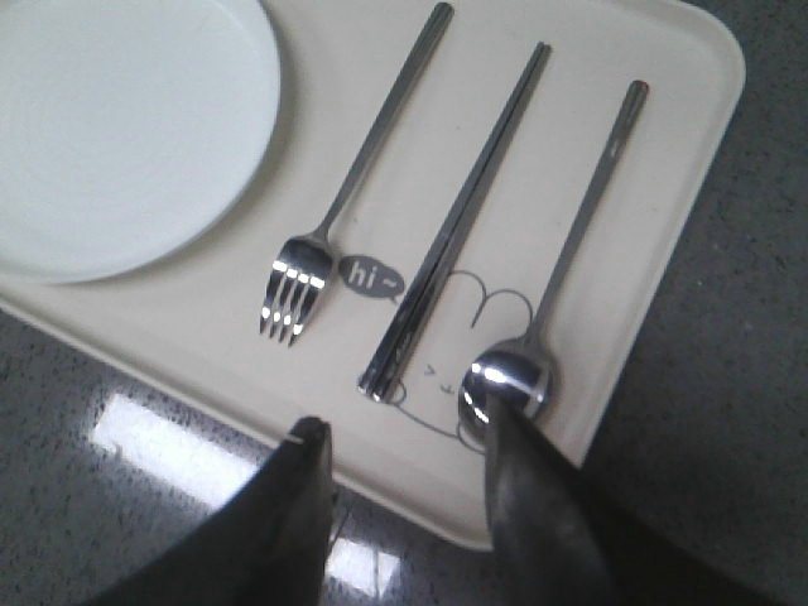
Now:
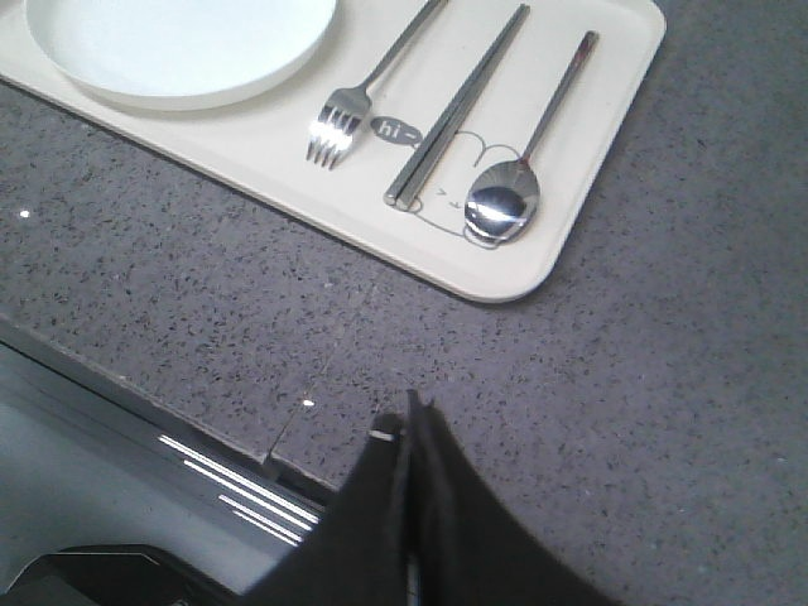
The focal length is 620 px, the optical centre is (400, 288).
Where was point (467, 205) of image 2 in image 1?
[462, 394]
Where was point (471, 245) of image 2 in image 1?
[467, 451]
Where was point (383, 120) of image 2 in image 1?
[354, 261]
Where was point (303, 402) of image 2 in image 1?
out of view
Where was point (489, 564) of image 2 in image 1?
on the gripper
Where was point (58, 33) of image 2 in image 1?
out of view
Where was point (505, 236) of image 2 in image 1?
hidden
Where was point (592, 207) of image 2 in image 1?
[625, 380]
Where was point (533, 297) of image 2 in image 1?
hidden
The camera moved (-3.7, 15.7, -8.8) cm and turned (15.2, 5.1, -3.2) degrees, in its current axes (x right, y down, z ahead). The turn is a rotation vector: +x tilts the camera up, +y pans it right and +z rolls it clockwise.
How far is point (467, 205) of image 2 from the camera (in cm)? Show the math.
In image 1: (462, 394)
Lens distortion: small
With the camera's turn undone = (462, 394) rotated by (-15.2, -5.1, 3.2) degrees = (398, 577)
Shift in y = 577 - 205 = 372 px
Pixels from centre = 577 - 288 = 289 px
Depth = (focal length * move down - pixels from centre * move ahead) / shift = (620 * 15.7 - 289 * (-8.8)) / 372 = (9734 - (-2543.2)) / 372 = 12277.2 / 372 = 33.0 cm
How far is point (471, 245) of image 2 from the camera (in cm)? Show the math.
In image 1: (467, 451)
Lens distortion: small
With the camera's turn undone = (467, 451) rotated by (-15.2, -5.1, 3.2) degrees = (401, 646)
Shift in y = 646 - 245 = 401 px
Pixels from centre = 646 - 288 = 358 px
Depth = (focal length * move down - pixels from centre * move ahead) / shift = (620 * 15.7 - 358 * (-8.8)) / 401 = (9734 - (-3150.4)) / 401 = 12884.4 / 401 = 32.1 cm
